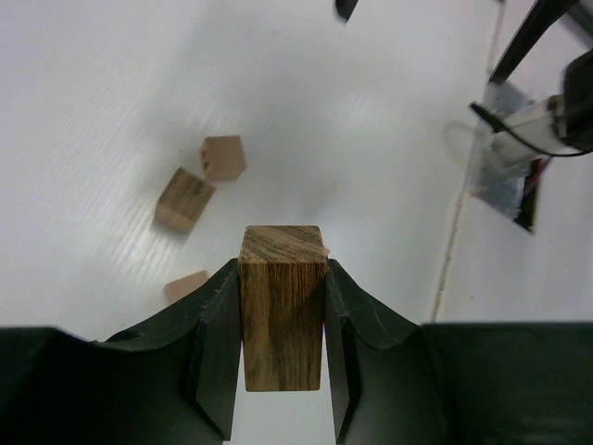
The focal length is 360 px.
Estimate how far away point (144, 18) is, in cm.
32.2
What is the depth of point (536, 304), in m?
0.46
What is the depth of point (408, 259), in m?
0.39
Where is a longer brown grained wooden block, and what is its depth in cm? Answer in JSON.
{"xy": [283, 316], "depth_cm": 12.9}
